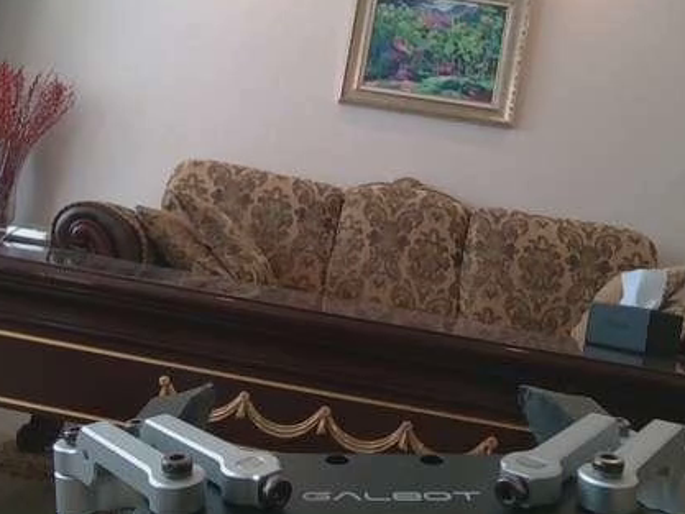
(1) Please report the distance between the lens and the spot at pixel (337, 211). Measure in metres. Roughly is fine.
Solution: 2.7
(2) In this picture, how far from the camera is the spot at pixel (616, 130)? Measure in metres. Roughly is fine.
Solution: 2.9
(3) What is the distance between the camera and the spot at pixel (73, 13)? Measure in metres. Roughly is fine.
Solution: 3.1
(4) Quick one: depth of the spot at pixel (184, 178)? Measure in metres. Roughly is fine.
Solution: 2.7
